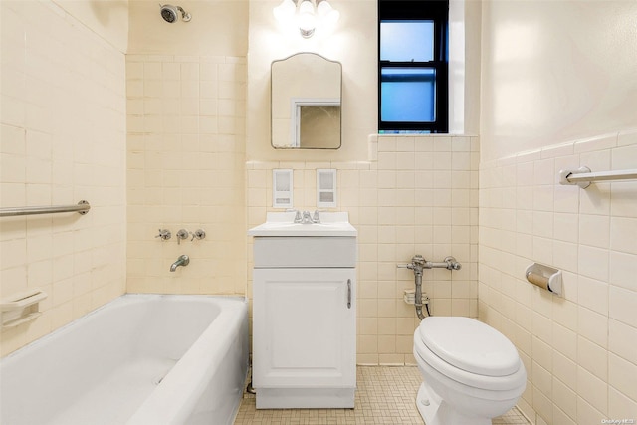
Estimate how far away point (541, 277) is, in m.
1.174
